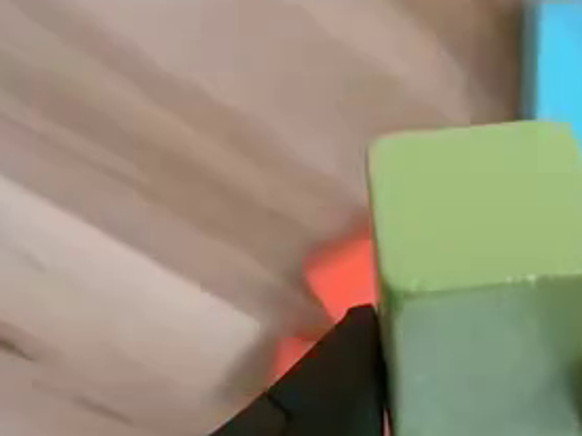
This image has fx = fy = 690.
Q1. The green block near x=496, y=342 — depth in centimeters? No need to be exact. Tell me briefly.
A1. From the viewpoint of this photo, the green block near x=496, y=342 is 8 centimeters away.

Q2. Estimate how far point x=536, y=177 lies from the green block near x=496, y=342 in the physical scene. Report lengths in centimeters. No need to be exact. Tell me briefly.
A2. Measured point to point, the green block near x=496, y=342 and point x=536, y=177 are 2 centimeters apart.

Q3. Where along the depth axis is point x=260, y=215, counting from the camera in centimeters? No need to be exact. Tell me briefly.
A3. The distance between the lens and point x=260, y=215 is 21 centimeters.

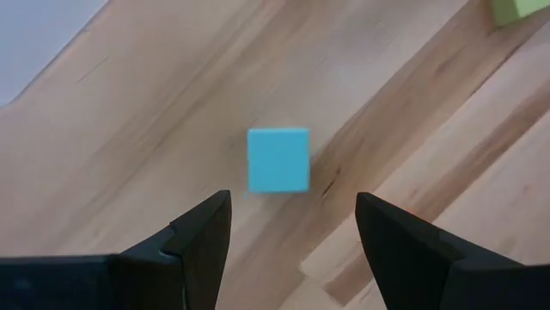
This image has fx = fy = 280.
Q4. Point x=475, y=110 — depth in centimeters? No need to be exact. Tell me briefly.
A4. From the viewpoint of this photo, point x=475, y=110 is 17 centimeters away.

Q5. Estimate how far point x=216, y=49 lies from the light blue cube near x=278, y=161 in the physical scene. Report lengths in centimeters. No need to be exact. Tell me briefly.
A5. Measured point to point, the light blue cube near x=278, y=161 and point x=216, y=49 are 7 centimeters apart.

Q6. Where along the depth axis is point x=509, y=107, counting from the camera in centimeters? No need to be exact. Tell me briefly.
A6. The distance between the lens and point x=509, y=107 is 17 centimeters.

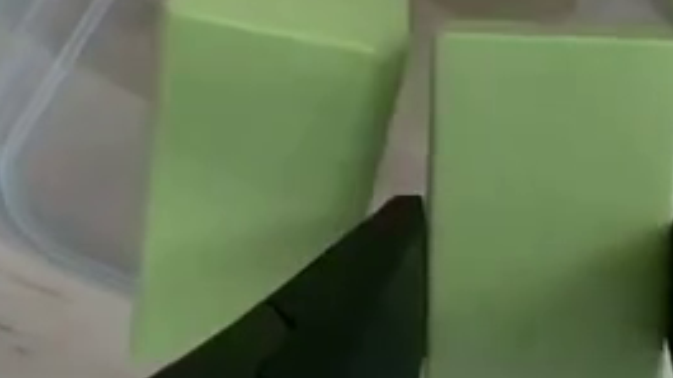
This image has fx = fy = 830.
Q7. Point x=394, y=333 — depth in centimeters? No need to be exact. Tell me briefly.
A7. From the viewpoint of this photo, point x=394, y=333 is 8 centimeters away.

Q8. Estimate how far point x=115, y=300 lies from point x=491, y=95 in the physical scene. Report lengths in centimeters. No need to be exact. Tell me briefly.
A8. Measured point to point, point x=491, y=95 and point x=115, y=300 are 11 centimeters apart.

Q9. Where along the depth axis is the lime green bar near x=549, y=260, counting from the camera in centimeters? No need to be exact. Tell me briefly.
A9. The distance between the lens and the lime green bar near x=549, y=260 is 10 centimeters.

